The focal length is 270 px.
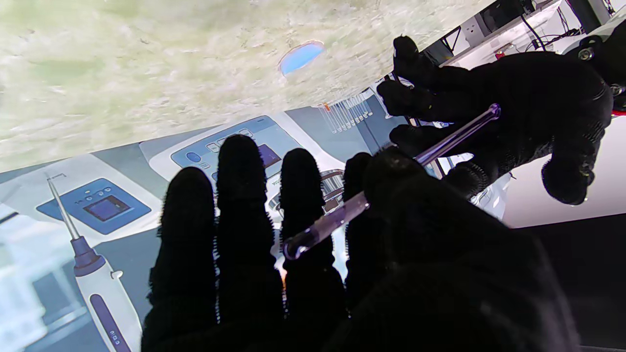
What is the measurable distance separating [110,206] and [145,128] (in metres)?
0.158

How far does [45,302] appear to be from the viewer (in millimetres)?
392

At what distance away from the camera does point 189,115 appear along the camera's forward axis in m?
0.487

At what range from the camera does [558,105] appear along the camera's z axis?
0.188 metres

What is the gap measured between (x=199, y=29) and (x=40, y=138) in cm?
25.5

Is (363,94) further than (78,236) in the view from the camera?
Yes

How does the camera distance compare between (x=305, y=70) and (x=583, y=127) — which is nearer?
(x=583, y=127)

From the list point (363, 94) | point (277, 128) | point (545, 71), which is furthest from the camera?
point (363, 94)

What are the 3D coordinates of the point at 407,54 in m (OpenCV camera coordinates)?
(0.072, -0.093, 0.202)

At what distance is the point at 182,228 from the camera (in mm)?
92

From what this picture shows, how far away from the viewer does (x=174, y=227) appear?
3.64 inches

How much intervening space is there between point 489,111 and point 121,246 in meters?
0.564

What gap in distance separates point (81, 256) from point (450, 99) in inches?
22.23

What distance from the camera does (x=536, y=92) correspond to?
7.75 inches

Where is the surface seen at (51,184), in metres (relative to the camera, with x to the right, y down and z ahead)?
(-0.434, 0.012, 0.440)

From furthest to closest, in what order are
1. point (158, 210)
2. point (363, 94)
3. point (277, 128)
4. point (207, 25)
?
point (363, 94) > point (277, 128) > point (158, 210) > point (207, 25)

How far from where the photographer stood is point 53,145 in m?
0.365

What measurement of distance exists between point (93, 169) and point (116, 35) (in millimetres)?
342

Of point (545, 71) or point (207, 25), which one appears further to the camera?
point (207, 25)

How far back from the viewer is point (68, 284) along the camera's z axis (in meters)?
0.412

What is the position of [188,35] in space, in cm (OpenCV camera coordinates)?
(-13.4, -15.4, 29.0)

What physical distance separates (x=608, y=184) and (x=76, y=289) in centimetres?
432.9

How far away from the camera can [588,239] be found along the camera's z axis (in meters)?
3.111
